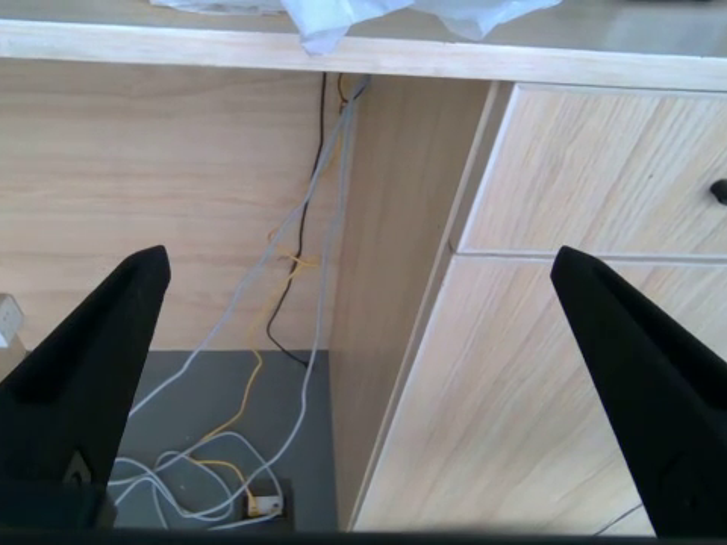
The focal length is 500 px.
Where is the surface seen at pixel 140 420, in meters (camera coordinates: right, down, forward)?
(-0.470, 0.312, 1.004)

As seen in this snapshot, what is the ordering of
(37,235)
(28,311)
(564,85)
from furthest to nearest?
(28,311) > (37,235) > (564,85)

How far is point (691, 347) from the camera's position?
96 mm

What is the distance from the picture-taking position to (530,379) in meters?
0.489

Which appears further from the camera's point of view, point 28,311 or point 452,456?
point 28,311

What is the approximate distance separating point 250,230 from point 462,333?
55.1cm

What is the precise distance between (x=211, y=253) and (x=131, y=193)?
0.179m

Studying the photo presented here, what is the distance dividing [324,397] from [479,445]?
55.0 centimetres

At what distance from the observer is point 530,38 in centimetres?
28.1

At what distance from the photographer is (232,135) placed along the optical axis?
2.445ft

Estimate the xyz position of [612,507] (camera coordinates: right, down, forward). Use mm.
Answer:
(363, 346, 750)

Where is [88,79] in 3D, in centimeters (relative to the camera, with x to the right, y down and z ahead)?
(-37.8, -26.5, 66.3)

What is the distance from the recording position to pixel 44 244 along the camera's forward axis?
2.814ft

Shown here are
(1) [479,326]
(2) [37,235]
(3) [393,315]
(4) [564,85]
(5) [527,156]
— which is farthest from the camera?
(2) [37,235]

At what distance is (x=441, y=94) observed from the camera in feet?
1.270

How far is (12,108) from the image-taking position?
67.7cm

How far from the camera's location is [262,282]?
0.978m

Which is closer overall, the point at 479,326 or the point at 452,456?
the point at 479,326

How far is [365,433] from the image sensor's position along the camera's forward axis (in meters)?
0.646

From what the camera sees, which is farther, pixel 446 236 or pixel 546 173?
pixel 446 236

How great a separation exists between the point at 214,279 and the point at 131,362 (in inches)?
35.25

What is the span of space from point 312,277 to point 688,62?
0.753m

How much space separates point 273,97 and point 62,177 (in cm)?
36.9
